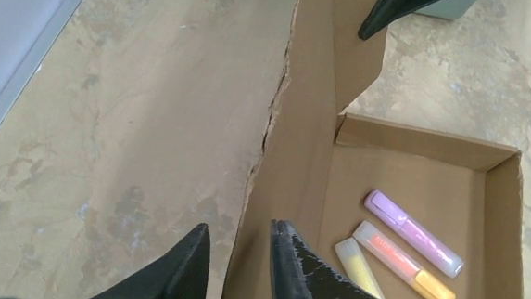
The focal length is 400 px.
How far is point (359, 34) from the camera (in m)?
0.301
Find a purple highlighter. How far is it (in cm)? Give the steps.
Position in the image: (379, 204)
Opposite edges: (368, 195), (459, 271)
Span in the image = √((459 − 368)² + (271 − 195)²) = 119 px
True span ≈ 12.0 cm
Distance = focal length × true span ÷ span in the image = 400 × 12.0 ÷ 119 = 40.3 cm
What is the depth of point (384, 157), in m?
0.459
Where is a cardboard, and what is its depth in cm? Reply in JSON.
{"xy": [452, 179], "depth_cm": 45.2}
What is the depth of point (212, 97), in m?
0.481
